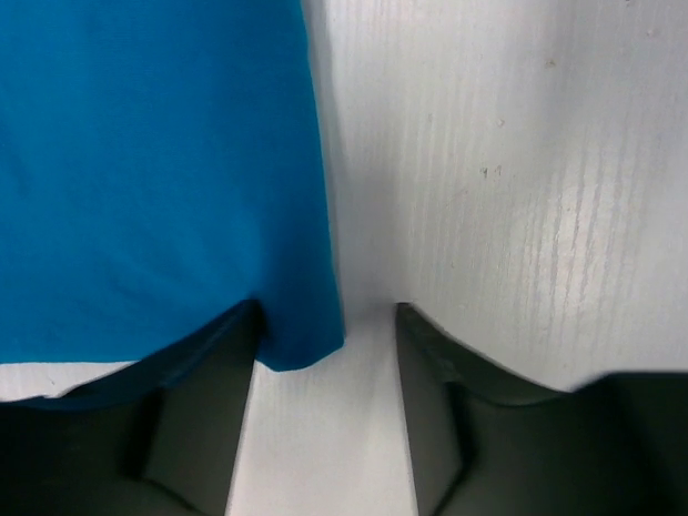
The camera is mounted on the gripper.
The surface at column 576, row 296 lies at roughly 14.2 cm from the camera.
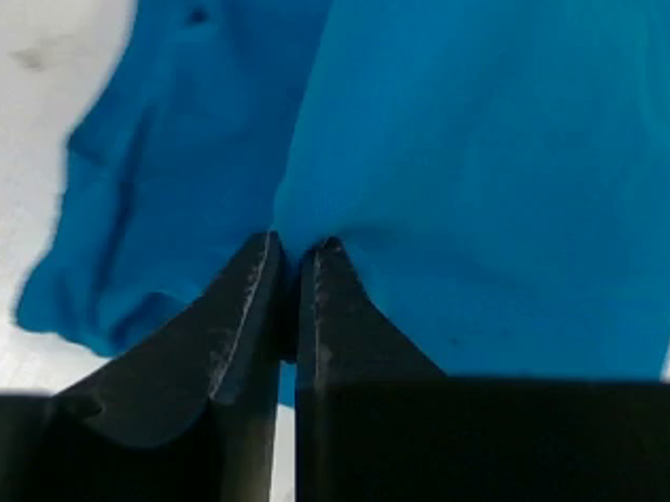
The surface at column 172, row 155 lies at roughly 26.7 cm from the camera.
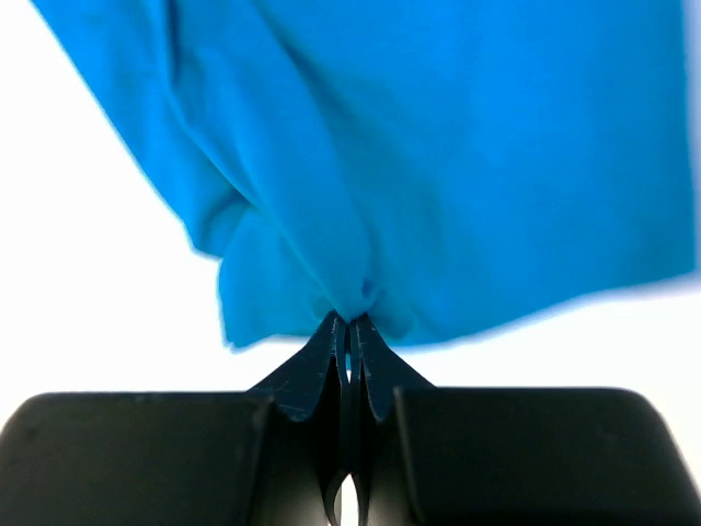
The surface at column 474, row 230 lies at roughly 22.1 cm from the camera.
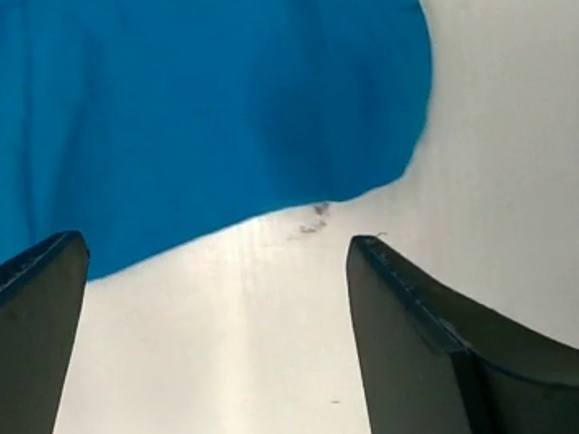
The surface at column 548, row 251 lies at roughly 23.1 cm from the camera.
